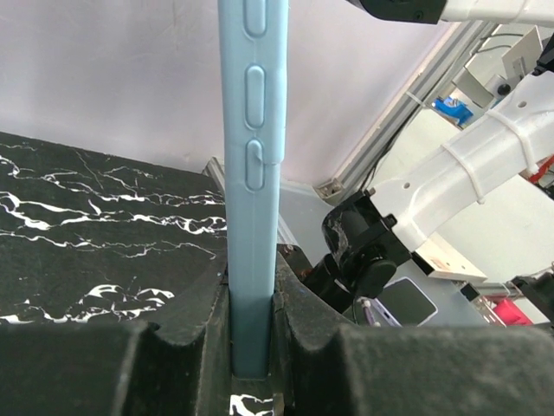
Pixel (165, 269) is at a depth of 0.38 m.
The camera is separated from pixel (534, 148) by 0.35 m.
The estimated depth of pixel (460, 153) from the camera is 0.36 m.
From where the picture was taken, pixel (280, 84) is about 0.07 m away.
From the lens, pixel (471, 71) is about 0.77 m away.
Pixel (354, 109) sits 0.68 m from the camera.
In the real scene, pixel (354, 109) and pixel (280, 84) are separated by 0.65 m, point to point.
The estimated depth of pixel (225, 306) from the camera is 0.09 m.
